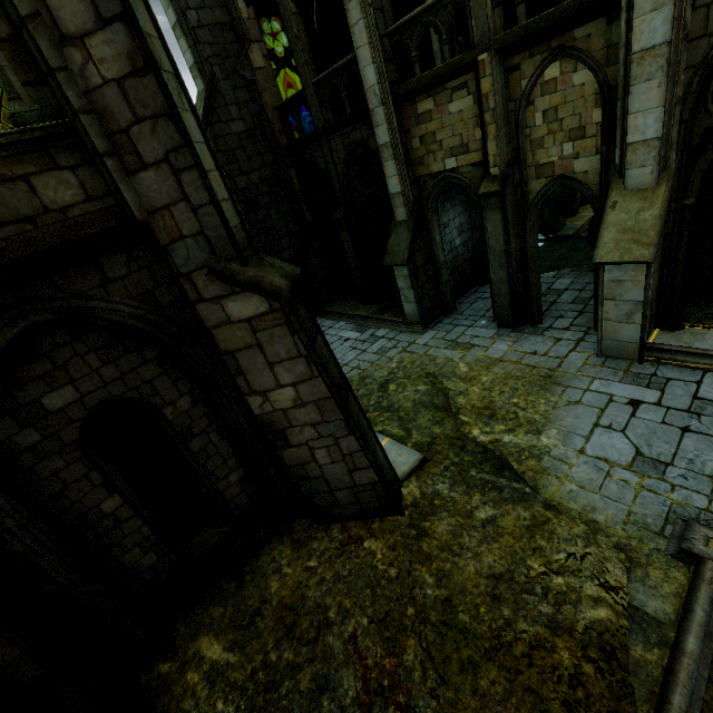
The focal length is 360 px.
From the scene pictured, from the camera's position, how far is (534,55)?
7168mm

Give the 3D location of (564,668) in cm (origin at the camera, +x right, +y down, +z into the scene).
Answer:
(225, 339, 387)

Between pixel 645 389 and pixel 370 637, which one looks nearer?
pixel 370 637

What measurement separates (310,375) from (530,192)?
7.43m

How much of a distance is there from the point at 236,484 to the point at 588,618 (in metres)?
5.08

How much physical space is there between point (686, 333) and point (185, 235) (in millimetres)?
9824

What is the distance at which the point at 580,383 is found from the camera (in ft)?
25.6

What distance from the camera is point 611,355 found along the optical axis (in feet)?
26.8

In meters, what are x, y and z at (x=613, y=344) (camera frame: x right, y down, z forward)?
(5.75, -0.26, 7.99)

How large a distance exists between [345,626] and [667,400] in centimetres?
693

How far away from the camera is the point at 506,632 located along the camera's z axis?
4.23 metres

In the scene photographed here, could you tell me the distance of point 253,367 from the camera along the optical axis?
4648 millimetres

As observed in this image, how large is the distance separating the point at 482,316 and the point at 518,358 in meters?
2.77

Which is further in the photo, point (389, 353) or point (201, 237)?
point (389, 353)

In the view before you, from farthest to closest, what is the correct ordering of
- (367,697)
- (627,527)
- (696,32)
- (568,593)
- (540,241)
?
1. (540,241)
2. (696,32)
3. (627,527)
4. (568,593)
5. (367,697)

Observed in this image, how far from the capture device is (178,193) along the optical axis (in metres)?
3.66

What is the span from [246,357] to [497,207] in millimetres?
7569

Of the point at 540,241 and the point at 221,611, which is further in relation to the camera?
the point at 540,241

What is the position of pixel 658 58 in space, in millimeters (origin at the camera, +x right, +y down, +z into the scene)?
(4819, -4748, 5680)

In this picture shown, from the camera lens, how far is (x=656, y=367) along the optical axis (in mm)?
7555

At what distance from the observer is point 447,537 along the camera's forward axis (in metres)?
5.47

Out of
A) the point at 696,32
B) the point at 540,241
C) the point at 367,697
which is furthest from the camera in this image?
the point at 540,241

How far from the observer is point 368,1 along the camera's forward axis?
8.56 m
